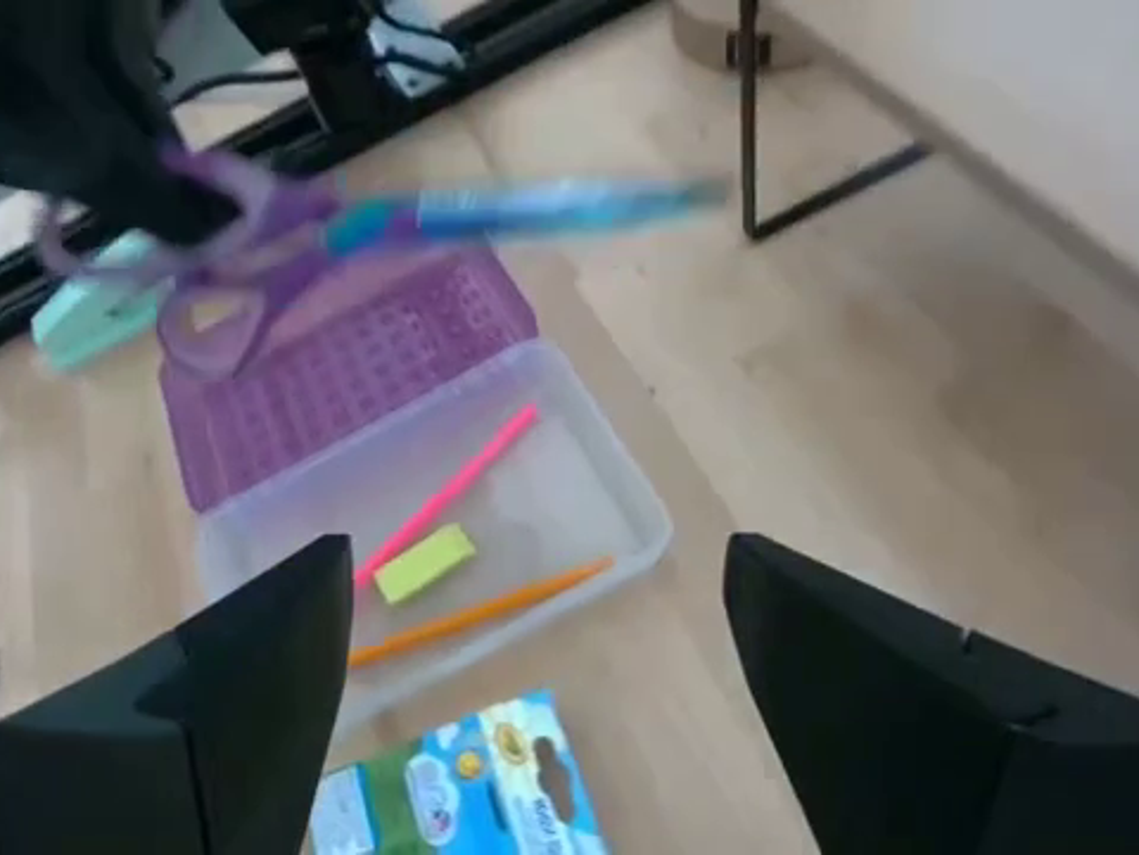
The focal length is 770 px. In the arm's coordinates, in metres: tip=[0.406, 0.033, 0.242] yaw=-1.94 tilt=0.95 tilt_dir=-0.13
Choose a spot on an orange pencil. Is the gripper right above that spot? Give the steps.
Orange pencil: at (478, 611)
Going straight down, the gripper lands at: (681, 785)
Gap right in the picture: about -0.083 m
Gap up in the picture: about 0.077 m
Picture right, in the arm's axes = (cos(yaw), sin(yaw)) = (cos(-1.94), sin(-1.94)) = (-0.361, -0.933)
Picture up, in the arm's axes = (-sin(yaw), cos(yaw)) = (0.933, -0.361)
Move = gap right * picture right + gap up * picture up = -0.083 * (-0.361, -0.933) + 0.077 * (0.933, -0.361) = (0.102, 0.050) m
Target = tip + move = (0.406, 0.033) + (0.102, 0.050) = (0.508, 0.083) m
Distance to move = sqrt(0.102^2 + 0.050^2) = 0.114 m
Lined up (within 0.02 m)? 0.114 >= 0.02, so no
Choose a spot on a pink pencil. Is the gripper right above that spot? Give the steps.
Pink pencil: at (459, 485)
Going straight down, the gripper lands at: (681, 785)
Gap right in the picture: about -0.092 m
Gap up in the picture: about 0.148 m
Picture right, in the arm's axes = (cos(yaw), sin(yaw)) = (cos(-1.94), sin(-1.94)) = (-0.361, -0.933)
Picture up, in the arm's axes = (-sin(yaw), cos(yaw)) = (0.933, -0.361)
Move = gap right * picture right + gap up * picture up = -0.092 * (-0.361, -0.933) + 0.148 * (0.933, -0.361) = (0.171, 0.032) m
Target = tip + move = (0.406, 0.033) + (0.171, 0.032) = (0.577, 0.065) m
Distance to move = sqrt(0.171^2 + 0.032^2) = 0.174 m
Lined up (within 0.02 m)? 0.174 >= 0.02, so no
